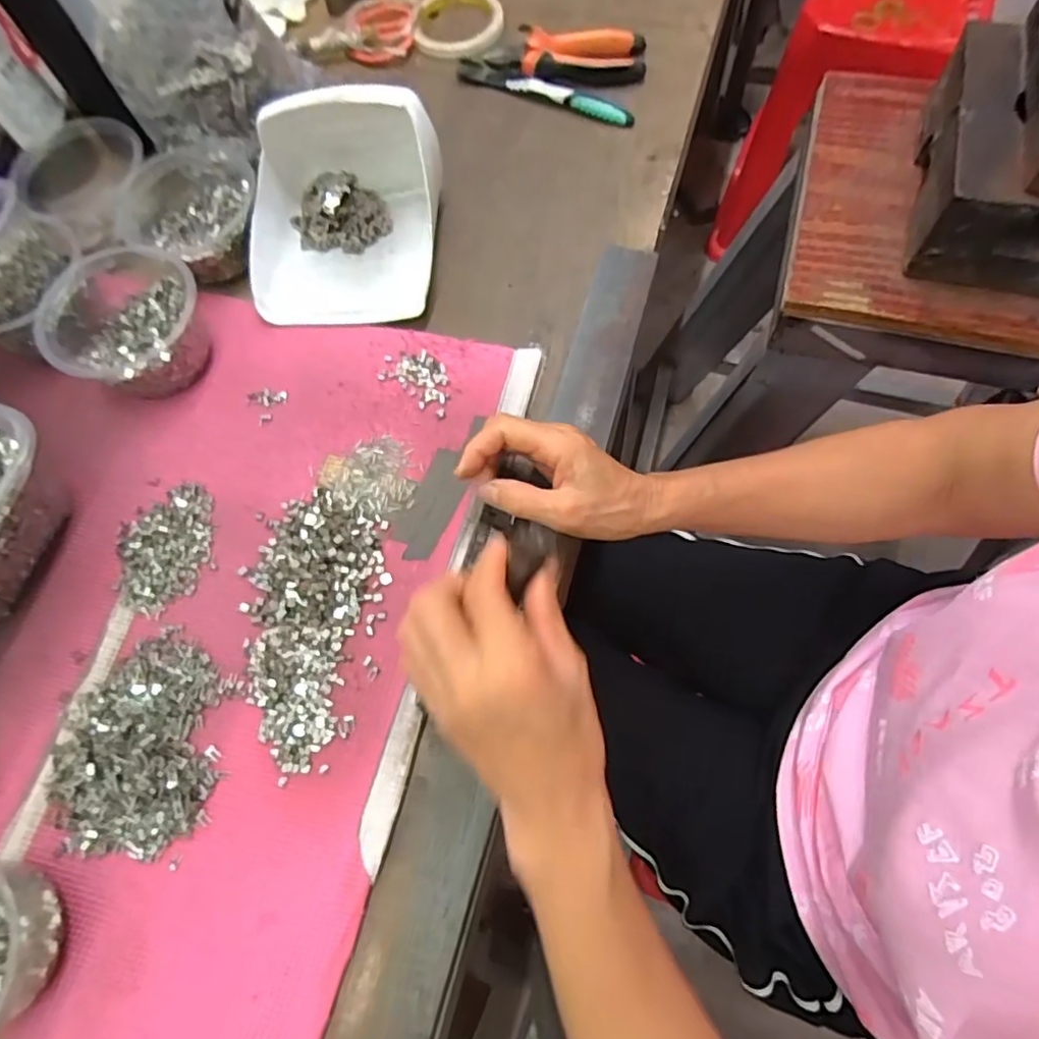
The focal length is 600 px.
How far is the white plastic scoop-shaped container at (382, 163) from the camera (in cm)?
49.0
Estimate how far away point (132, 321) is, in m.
0.442
